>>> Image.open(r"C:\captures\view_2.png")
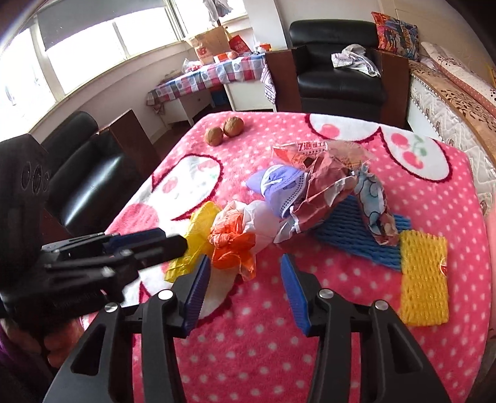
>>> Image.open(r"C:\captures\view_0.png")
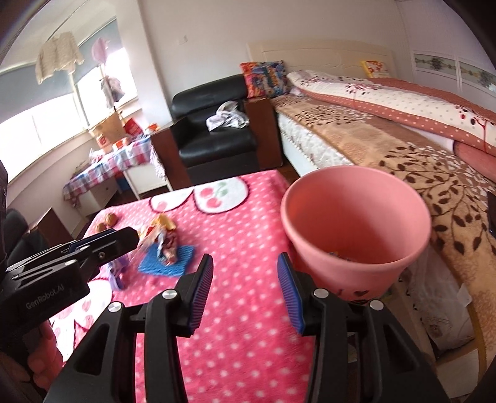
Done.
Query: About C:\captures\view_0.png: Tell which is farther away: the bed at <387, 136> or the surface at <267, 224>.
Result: bed at <387, 136>
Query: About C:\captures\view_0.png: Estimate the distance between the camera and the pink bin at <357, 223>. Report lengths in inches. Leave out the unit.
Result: 13.7
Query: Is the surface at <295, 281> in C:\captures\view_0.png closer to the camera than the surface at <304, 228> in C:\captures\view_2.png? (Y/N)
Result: Y
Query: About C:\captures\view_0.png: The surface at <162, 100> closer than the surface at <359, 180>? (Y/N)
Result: N
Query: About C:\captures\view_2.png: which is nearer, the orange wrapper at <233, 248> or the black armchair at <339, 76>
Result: orange wrapper
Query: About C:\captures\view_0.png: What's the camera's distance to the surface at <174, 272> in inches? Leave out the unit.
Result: 9.8
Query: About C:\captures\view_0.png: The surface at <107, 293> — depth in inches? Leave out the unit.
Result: 9.5
